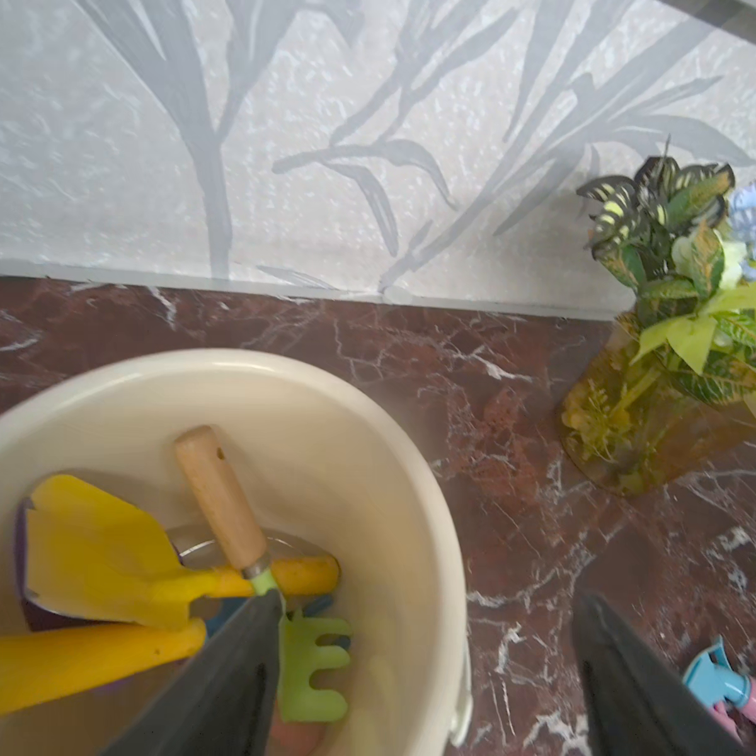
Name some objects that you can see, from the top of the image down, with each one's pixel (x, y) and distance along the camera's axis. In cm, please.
green rake with wooden handle: [217, 491]; 23.5 cm
yellow toy shovel: [91, 553]; 19.4 cm

